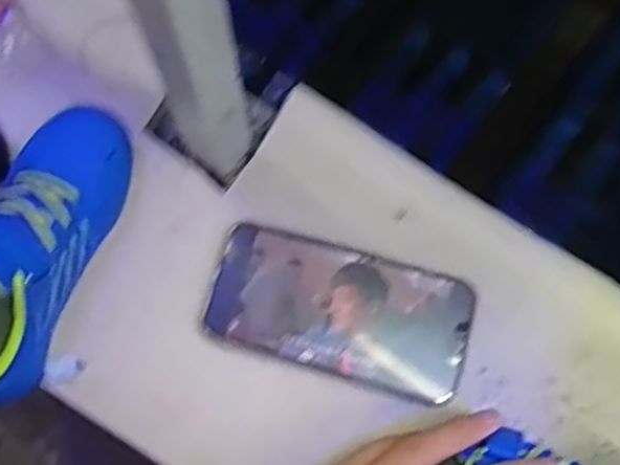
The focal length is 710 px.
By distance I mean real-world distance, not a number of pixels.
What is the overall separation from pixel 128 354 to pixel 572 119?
374 mm

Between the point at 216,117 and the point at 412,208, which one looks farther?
the point at 412,208

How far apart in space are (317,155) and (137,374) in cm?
18.2

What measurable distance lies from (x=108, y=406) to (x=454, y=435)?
20.9 centimetres

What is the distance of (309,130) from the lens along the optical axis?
473 mm

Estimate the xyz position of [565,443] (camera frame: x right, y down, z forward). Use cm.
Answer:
(15.5, 12.8, 43.3)

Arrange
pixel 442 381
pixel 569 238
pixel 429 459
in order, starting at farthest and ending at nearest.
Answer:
pixel 569 238, pixel 442 381, pixel 429 459

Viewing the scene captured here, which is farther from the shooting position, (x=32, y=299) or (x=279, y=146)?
(x=279, y=146)

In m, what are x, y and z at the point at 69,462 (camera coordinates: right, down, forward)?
(-0.386, 0.369, 1.134)

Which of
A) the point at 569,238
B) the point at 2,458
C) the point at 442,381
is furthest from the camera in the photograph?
the point at 2,458

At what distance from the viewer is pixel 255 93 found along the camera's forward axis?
56.6 cm

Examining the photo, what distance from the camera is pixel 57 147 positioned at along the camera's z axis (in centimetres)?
45.2

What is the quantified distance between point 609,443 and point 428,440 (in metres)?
0.126

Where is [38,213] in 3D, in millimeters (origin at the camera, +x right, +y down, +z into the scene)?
(-157, -11, 406)

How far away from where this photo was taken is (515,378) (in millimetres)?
444

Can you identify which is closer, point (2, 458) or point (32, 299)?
point (32, 299)

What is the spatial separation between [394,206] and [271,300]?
0.336 ft

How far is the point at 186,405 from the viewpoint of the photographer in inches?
17.30

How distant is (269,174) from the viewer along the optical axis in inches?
18.64

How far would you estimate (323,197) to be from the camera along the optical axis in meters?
0.472

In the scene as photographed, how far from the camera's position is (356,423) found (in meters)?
0.432

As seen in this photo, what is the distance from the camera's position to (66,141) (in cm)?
45.2

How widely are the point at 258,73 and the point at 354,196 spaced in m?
0.161
